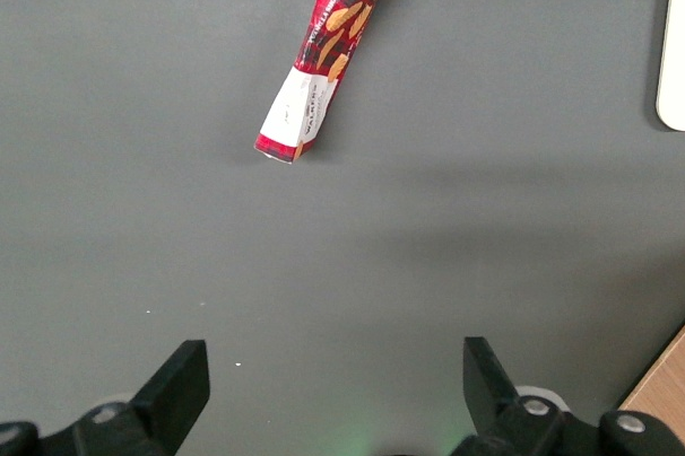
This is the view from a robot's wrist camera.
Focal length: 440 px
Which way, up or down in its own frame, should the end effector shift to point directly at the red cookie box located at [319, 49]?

Up.

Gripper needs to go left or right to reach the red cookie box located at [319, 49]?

Left.

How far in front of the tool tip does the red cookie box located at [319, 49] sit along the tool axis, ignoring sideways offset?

10.7in.

